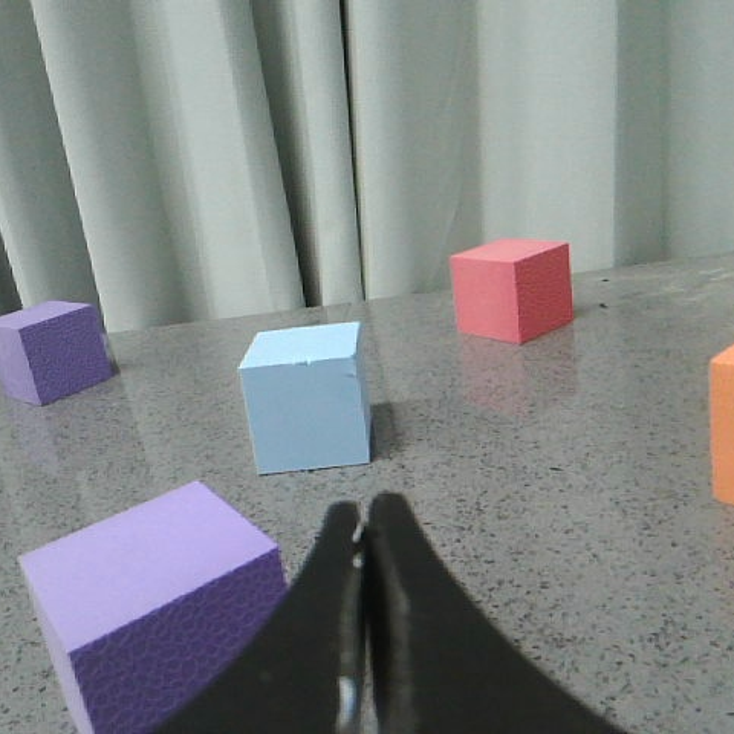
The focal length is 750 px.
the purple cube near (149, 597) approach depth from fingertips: 0.070 metres.
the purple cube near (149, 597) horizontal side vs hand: Left.
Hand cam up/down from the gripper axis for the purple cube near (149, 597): Down.
